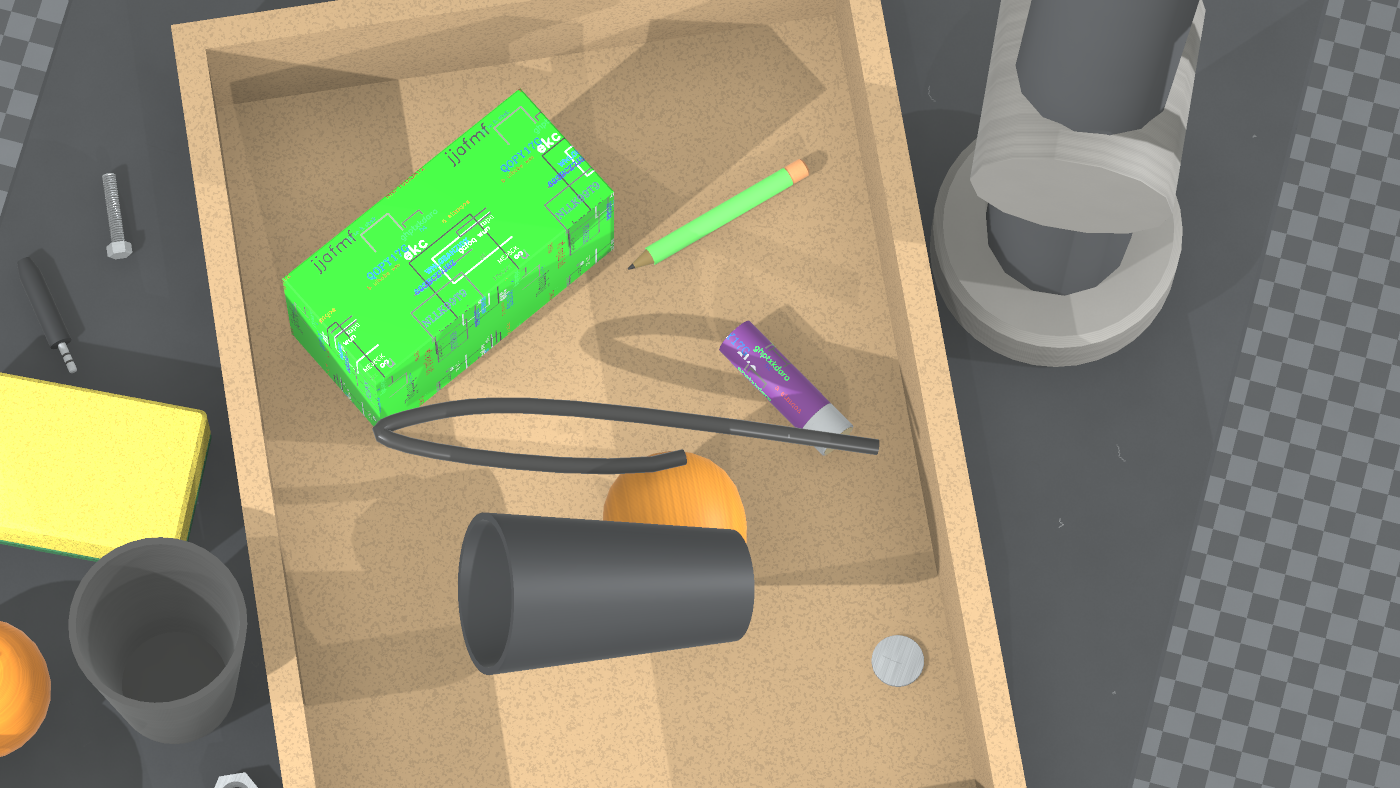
### I want to know how far the surface at column 1038, row 271 is from the camera.
That's 8.2 feet.

### Check whether the distance from the camera to the cup at column 161, row 636 is below 10 feet.
yes

### dist the surface at column 558, row 37 to the cup at column 161, row 636?
About 1.0 feet apart.

### I'd like the distance from the camera to the box at column 451, row 260.
I'd estimate 8.1 feet.

### I'd like the distance from the camera to the surface at column 401, row 744.
Maybe 8.2 feet.

### From the camera, how far is the surface at column 558, row 37?
The surface at column 558, row 37 sits about 8.4 feet away.

### Find the depth of the pen at column 722, row 214.
The camera is 8.4 feet from the pen at column 722, row 214.

### Please tell me the depth of the surface at column 496, row 711 as seen from the camera.
8.2 feet, roughly.

